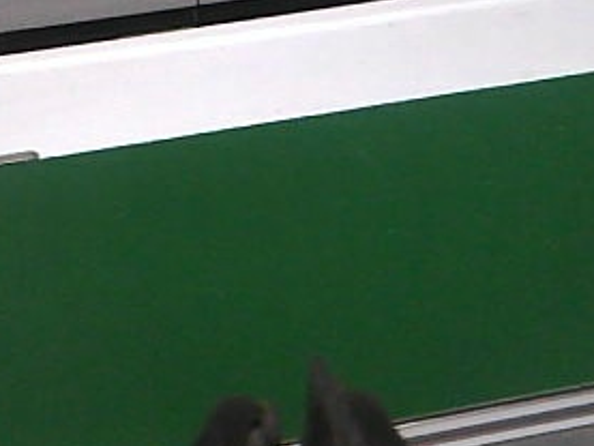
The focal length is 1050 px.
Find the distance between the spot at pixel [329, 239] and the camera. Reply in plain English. The depth is 15.1 inches.
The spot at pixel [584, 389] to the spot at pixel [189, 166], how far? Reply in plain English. Approximately 6.7 inches.
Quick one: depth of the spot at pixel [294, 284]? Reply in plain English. It's about 14.5 inches away.
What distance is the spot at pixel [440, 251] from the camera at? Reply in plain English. The spot at pixel [440, 251] sits about 14.9 inches away.
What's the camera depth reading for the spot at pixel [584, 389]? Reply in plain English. Maybe 13.3 inches.
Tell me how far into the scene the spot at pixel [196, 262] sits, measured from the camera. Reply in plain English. Its depth is about 14.9 inches.
